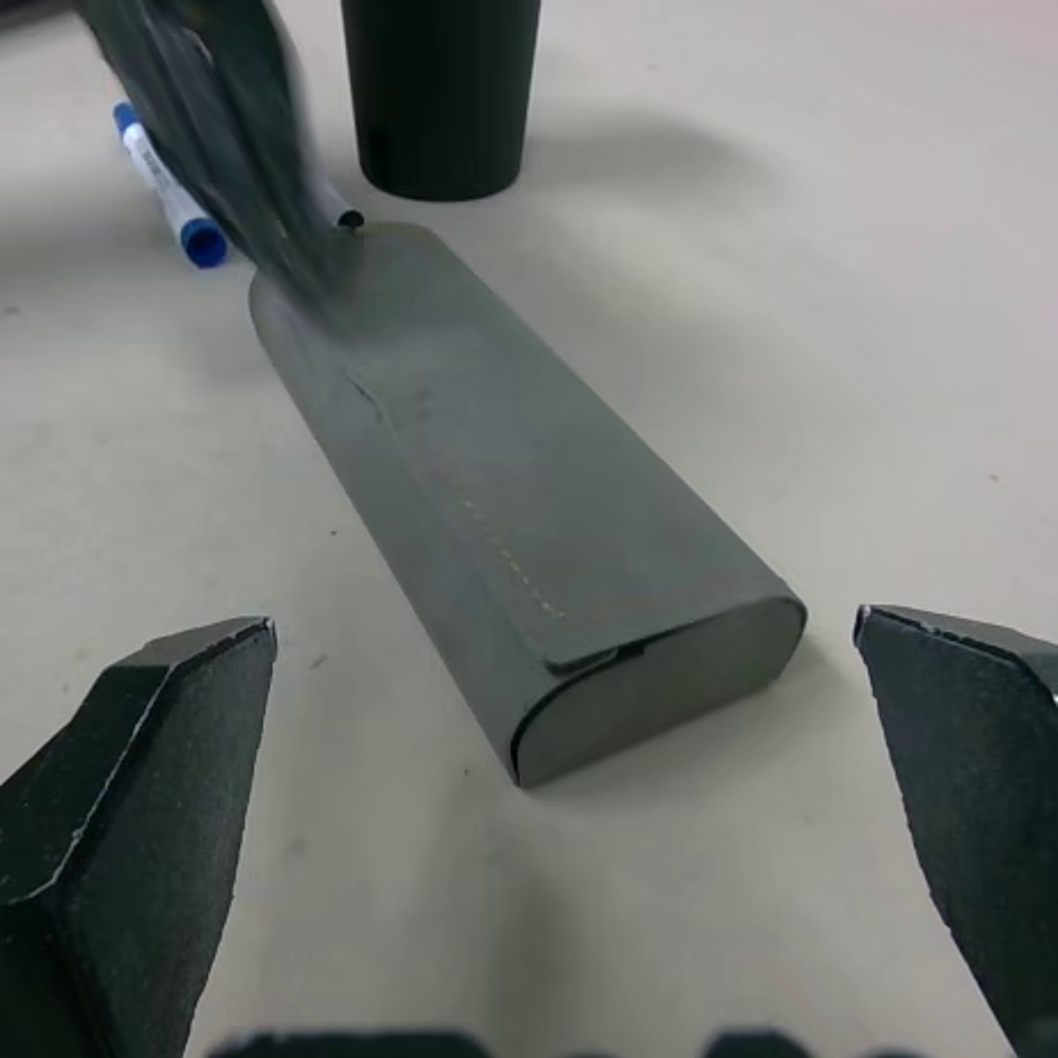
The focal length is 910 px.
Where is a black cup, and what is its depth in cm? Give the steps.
Location: (440, 90)
Edge pixels: (353, 100), (527, 100)
Span in pixels = 527 - 353 = 174 px
True span ≈ 5.4 cm
Depth = focal length * true span / span in pixels = 910 * 5.4 / 174 = 28.2 cm
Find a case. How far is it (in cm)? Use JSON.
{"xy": [534, 537], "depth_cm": 15.4}
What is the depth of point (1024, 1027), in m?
0.07
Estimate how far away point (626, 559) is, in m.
0.15
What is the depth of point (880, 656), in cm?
9.9
